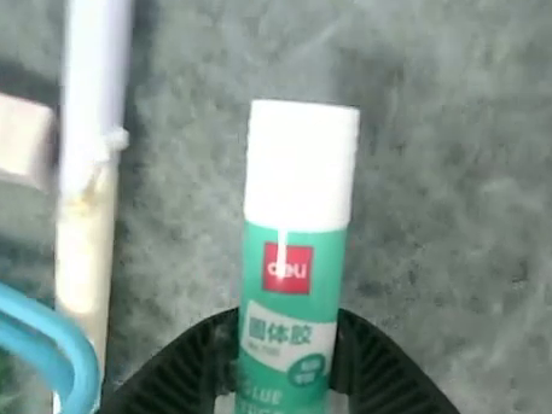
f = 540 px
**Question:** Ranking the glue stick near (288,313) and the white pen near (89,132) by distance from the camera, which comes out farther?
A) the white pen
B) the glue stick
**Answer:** A) the white pen

